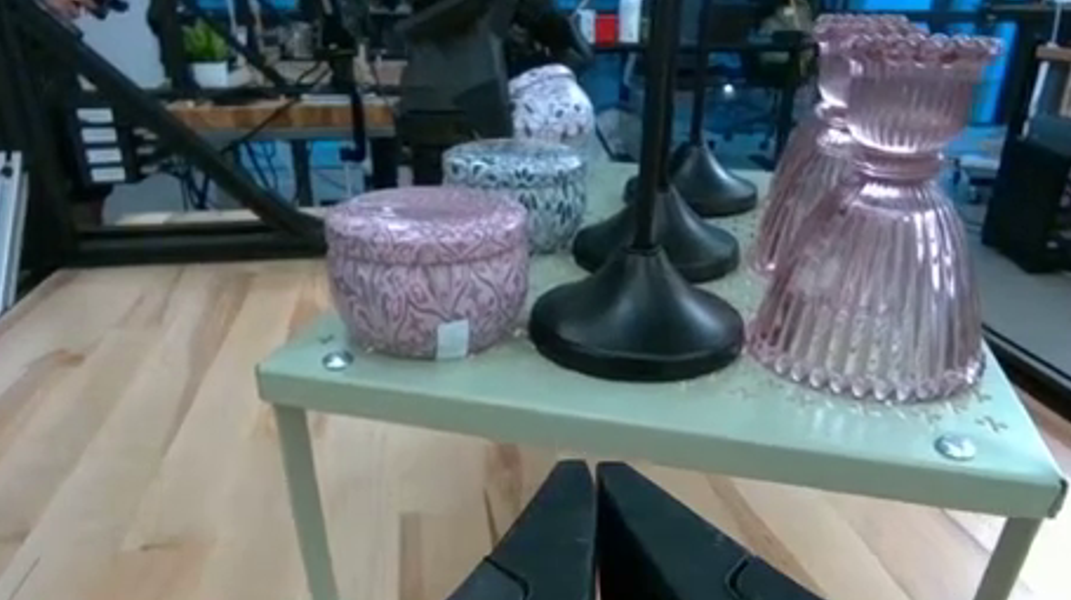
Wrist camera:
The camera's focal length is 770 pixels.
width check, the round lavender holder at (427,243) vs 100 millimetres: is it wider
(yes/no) no
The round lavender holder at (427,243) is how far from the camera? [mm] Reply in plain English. The z-distance from the camera to the round lavender holder at (427,243) is 214 millimetres.
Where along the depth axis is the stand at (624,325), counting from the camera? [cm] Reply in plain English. Looking through the camera, the stand at (624,325) is about 22.4 centimetres away.
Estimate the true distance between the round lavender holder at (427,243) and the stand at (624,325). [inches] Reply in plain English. The round lavender holder at (427,243) and the stand at (624,325) are 2.4 inches apart.
